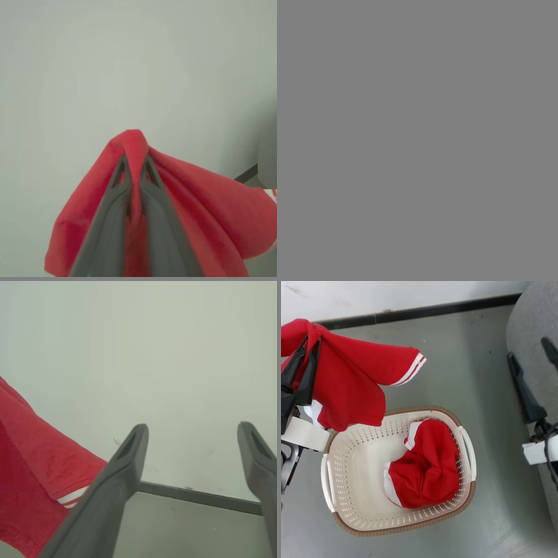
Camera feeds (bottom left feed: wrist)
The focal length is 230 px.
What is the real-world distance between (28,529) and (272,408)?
0.405 m

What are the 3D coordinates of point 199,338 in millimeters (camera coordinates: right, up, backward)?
(105, 141, -380)

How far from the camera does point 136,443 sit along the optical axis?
97 mm

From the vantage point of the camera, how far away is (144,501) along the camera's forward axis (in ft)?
2.207

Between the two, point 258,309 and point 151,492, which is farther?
point 151,492

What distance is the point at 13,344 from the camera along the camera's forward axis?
602 millimetres

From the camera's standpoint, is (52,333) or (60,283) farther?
(52,333)

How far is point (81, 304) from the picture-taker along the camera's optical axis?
1.499 ft

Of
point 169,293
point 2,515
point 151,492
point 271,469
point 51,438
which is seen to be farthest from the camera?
point 151,492

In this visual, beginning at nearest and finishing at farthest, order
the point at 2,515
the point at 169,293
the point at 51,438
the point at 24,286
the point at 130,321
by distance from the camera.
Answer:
1. the point at 51,438
2. the point at 2,515
3. the point at 169,293
4. the point at 130,321
5. the point at 24,286

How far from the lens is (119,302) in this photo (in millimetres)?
418

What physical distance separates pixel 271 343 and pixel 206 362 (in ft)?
0.369

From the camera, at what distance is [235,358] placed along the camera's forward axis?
1.207 ft

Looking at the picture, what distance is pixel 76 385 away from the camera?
580 millimetres

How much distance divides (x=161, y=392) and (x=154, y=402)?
35mm

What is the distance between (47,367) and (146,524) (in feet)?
1.542

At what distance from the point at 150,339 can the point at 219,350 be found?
0.425ft

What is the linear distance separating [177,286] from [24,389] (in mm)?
506

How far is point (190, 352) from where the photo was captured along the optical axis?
401mm

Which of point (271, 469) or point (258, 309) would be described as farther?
point (258, 309)

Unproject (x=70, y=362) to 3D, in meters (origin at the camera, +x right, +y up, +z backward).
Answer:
(-0.152, 0.129, -0.550)

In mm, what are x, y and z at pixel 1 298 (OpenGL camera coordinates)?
(-297, 265, -542)

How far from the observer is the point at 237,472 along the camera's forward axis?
1.626 ft
